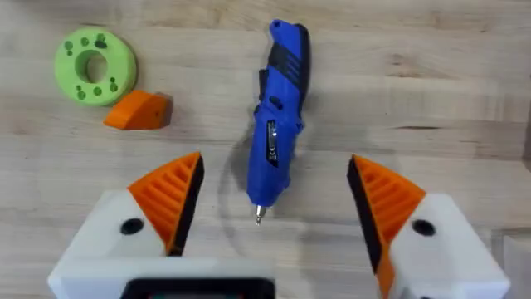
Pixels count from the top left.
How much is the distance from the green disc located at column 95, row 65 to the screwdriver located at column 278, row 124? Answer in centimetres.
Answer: 23.4 cm
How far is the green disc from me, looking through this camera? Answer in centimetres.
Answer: 36.4 cm
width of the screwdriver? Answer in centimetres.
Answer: 5.3 cm
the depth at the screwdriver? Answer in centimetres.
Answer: 32.2 cm
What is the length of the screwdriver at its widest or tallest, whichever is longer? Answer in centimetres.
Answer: 21.4 cm
